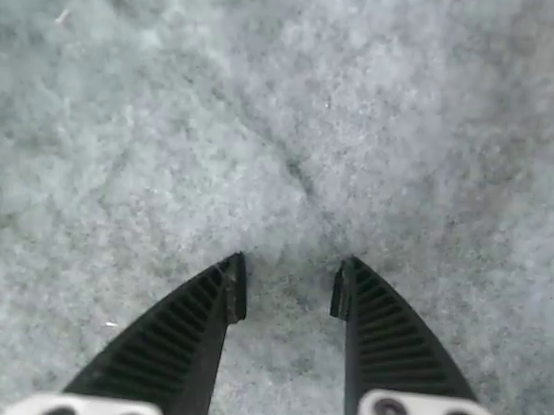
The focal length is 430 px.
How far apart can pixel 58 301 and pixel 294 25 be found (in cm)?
9.9

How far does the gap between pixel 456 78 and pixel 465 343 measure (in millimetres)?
81

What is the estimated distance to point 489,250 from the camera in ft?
0.42

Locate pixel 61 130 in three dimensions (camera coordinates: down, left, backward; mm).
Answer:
(-20, 55, -110)

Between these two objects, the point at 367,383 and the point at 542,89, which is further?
the point at 542,89

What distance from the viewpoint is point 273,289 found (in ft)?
0.41

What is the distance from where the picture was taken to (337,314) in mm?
119

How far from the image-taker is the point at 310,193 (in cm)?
11.9

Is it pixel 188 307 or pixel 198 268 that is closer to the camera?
pixel 188 307

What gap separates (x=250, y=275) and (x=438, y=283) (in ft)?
0.19

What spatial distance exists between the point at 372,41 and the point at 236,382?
0.346ft

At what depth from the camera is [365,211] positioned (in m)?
0.12

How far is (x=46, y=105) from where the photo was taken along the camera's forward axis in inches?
4.26

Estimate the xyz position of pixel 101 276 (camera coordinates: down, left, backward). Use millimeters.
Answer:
(19, 49, -120)

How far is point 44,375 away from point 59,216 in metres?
0.05

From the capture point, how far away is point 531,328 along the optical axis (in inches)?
5.34

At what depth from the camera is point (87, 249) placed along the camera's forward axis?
11.8 centimetres

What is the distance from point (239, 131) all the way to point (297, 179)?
2.0 centimetres

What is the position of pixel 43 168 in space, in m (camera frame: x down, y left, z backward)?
(-0.010, 0.061, -0.112)

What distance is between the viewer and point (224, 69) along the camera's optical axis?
10.9 centimetres
